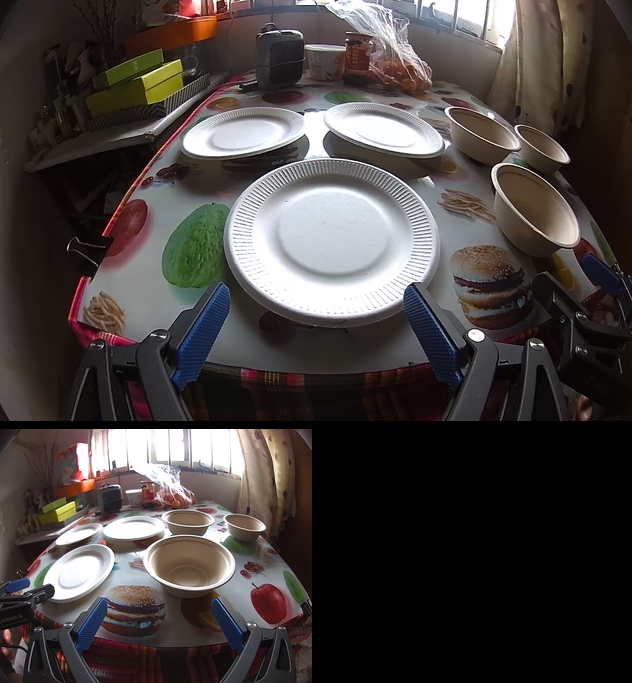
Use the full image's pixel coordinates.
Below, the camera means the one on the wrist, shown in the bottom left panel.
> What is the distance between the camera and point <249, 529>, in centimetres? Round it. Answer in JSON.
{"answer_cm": 31}
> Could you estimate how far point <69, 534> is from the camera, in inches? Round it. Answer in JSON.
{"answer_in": 15}
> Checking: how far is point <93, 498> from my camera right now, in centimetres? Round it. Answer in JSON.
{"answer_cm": 79}
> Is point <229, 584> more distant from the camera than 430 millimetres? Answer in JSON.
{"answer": false}
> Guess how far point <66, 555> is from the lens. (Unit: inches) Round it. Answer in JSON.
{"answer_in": 10}
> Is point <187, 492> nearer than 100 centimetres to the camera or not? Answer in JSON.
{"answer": true}
